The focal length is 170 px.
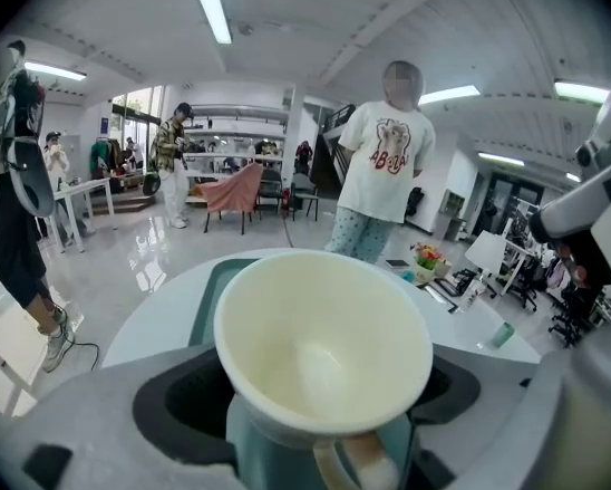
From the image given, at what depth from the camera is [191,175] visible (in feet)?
8.54

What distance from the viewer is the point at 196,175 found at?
2647 mm

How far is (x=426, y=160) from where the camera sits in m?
0.78

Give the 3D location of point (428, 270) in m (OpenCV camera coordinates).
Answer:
(0.641, 0.124, 0.744)

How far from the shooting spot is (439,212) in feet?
11.96

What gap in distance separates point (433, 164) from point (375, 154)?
4514mm

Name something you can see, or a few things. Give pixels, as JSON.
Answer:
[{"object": "cup", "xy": [322, 338]}]

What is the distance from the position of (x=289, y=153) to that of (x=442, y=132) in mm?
3988

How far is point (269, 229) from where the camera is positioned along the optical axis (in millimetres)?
2349

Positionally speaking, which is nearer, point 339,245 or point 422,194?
point 339,245

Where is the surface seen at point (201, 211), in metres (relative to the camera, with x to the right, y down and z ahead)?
(-1.831, -0.611, 2.722)

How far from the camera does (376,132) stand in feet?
2.30

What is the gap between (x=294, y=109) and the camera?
274.1 centimetres

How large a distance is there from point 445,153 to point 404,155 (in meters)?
4.37

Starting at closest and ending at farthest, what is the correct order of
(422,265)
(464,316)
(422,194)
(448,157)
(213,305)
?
(213,305)
(464,316)
(422,265)
(448,157)
(422,194)

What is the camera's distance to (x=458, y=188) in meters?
3.44

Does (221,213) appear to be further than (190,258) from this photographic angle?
Yes

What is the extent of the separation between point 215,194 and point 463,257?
4767mm
